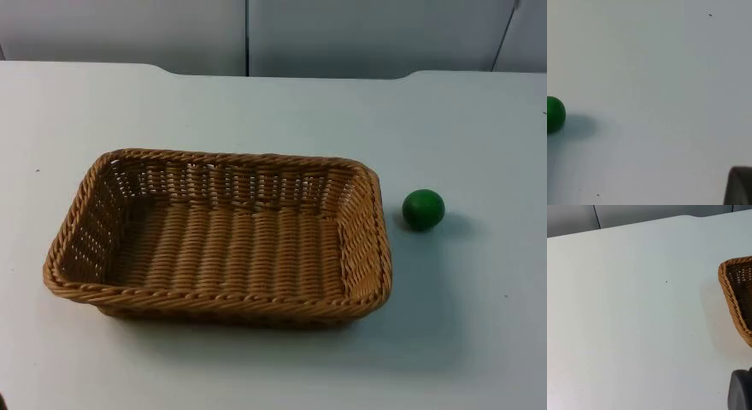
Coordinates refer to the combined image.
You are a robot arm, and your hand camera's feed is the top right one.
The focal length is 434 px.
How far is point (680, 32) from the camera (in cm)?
67.3
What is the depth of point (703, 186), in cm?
46.9
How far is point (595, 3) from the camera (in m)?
0.75
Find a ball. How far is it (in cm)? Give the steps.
Location: (547, 114)
Edge pixels: (547, 96), (547, 134)
Size in the image = 134 - 96 = 38 px
Actual size ≈ 4.7 cm
Depth = focal length × actual size / size in the image = 434 × 4.7 / 38 = 53.7 cm
